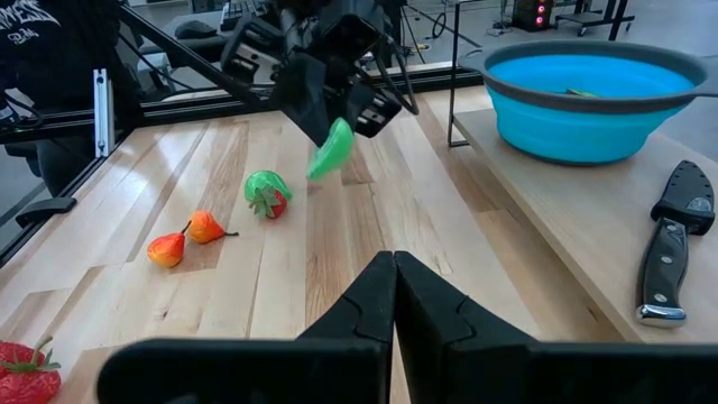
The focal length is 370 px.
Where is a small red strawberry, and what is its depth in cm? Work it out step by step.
Position in the image: (267, 203)
Endpoints: (253, 196), (285, 207)
Size in pixels = √((285 − 253)² + (207 − 196)²) = 34 px
True size ≈ 3.7 cm
Distance = focal length × true size ÷ size in pixels = 370 × 3.7 ÷ 34 = 40.3 cm
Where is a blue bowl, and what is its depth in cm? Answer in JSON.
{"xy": [640, 82], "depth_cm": 38.5}
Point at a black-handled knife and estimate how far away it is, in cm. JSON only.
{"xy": [681, 213], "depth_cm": 27.0}
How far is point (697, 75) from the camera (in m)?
0.33
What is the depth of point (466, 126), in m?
0.45
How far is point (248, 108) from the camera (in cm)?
67.9
